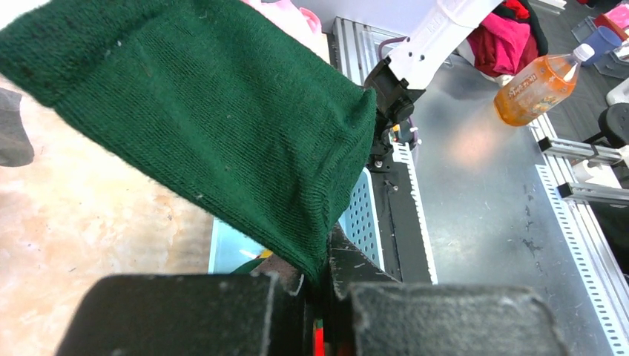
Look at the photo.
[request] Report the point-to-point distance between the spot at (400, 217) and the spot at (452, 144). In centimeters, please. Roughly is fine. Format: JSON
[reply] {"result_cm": 24}
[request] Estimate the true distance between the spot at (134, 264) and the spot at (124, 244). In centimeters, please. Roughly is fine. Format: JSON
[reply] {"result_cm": 3}
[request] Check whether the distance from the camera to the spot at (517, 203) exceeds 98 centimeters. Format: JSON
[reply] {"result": false}
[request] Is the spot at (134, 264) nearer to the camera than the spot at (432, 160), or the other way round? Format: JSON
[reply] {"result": "spot at (134, 264)"}
